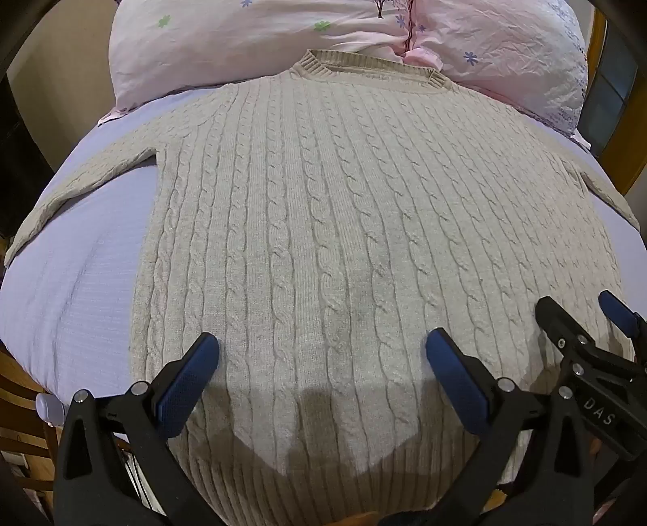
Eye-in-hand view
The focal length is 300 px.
Please tell me the depth of the lavender bed sheet at (81, 291) as seen from the camera. Answer in inches. Answer in JSON. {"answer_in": 6.6}
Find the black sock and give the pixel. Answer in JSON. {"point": null}
In this picture, how far from the camera is the spot at pixel (330, 460) in inches? Answer in JSON. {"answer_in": 3.7}
